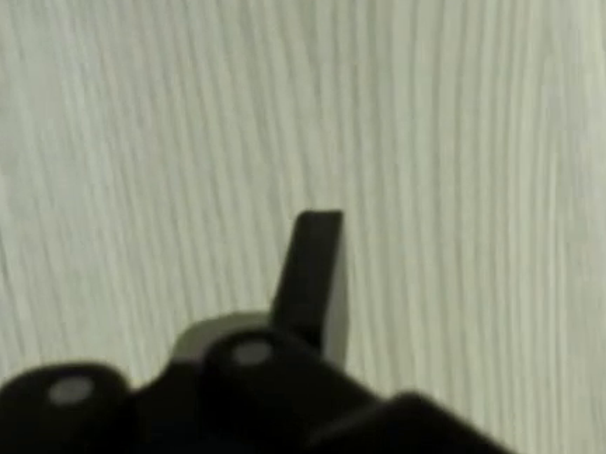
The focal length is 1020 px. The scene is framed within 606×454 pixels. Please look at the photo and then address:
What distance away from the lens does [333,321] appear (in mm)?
133

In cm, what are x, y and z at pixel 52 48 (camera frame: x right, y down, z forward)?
(-7.5, -5.5, 31.8)

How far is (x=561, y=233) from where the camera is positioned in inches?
12.55

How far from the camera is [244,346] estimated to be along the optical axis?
0.384 ft

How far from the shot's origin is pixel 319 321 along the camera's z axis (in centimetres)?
12.6

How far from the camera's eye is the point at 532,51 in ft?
0.991

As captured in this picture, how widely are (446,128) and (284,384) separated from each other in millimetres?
213

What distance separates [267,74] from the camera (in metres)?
0.313

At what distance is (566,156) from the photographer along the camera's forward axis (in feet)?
1.020

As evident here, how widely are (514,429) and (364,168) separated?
0.335 feet

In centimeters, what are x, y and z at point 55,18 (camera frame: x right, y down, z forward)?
(-7.4, -6.3, 31.6)

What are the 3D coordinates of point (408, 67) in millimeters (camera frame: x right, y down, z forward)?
(32, -49, 308)

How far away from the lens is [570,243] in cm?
32.0

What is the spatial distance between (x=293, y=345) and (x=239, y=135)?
8.21 inches

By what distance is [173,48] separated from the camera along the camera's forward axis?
1.031ft

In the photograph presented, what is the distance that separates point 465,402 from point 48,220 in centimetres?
14.6

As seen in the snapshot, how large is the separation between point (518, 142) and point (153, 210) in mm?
116

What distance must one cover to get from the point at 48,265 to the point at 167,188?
4.7 centimetres
